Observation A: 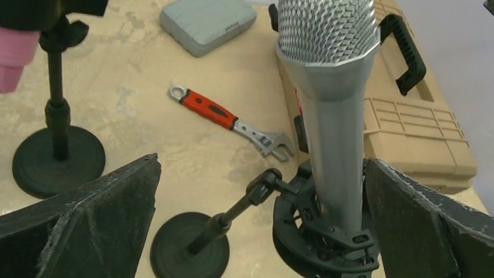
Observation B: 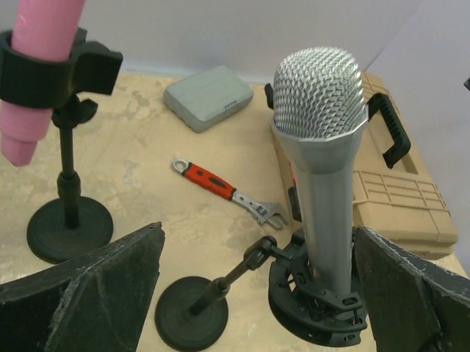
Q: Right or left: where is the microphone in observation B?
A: Right
